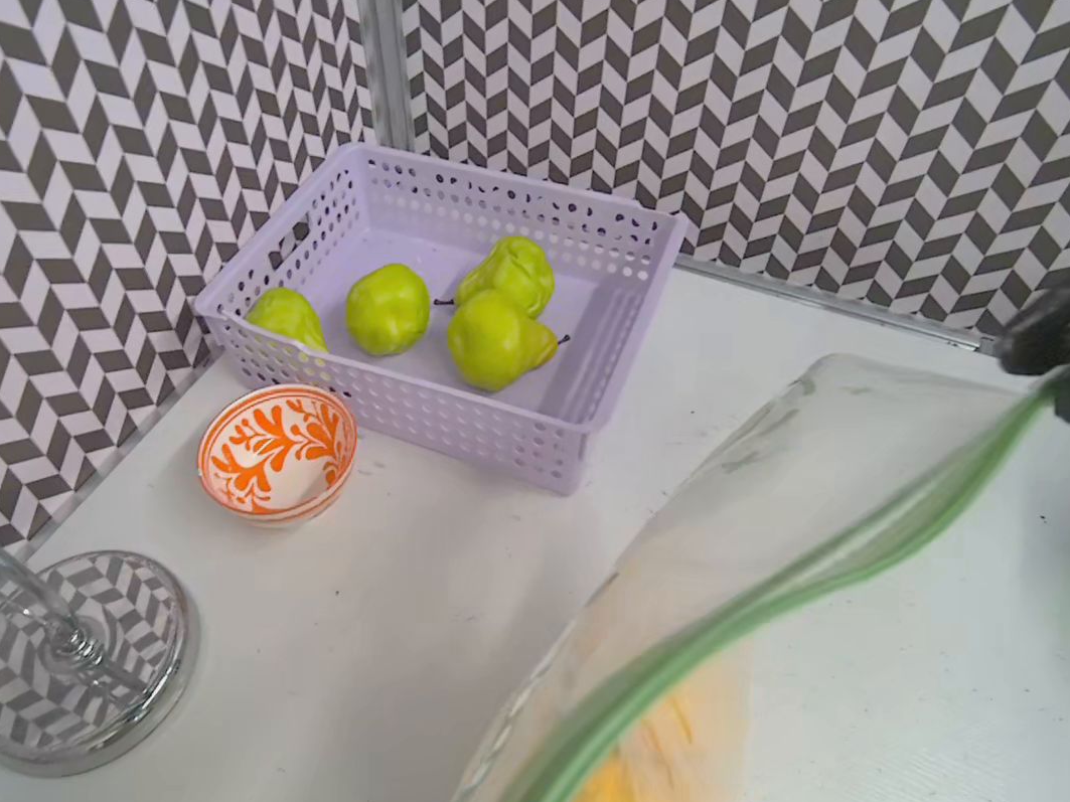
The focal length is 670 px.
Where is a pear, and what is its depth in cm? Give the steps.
Location: (500, 342)
Endpoints: (455, 362), (529, 316)
Apparent span = √((529 − 455)² + (362 − 316)²) = 87 px
True span ≈ 6.7 cm
Depth = focal length × true span ÷ apparent span = 670 × 6.7 ÷ 87 = 51.6 cm
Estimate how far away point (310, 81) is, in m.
0.63
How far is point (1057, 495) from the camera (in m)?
0.49
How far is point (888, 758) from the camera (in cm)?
40.0
